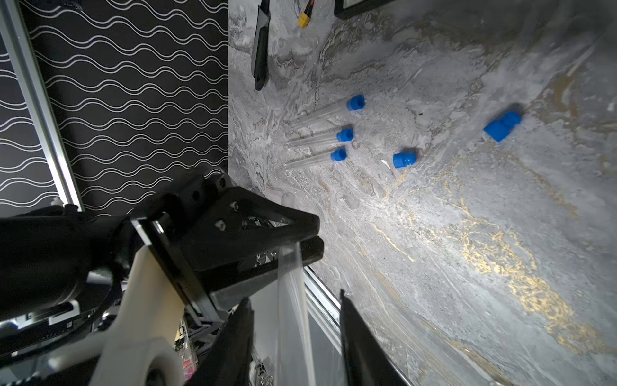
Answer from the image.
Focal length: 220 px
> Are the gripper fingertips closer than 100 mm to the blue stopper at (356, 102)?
No
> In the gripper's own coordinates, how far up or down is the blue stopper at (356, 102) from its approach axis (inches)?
2.3 in up
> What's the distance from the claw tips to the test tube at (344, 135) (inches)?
9.5 in
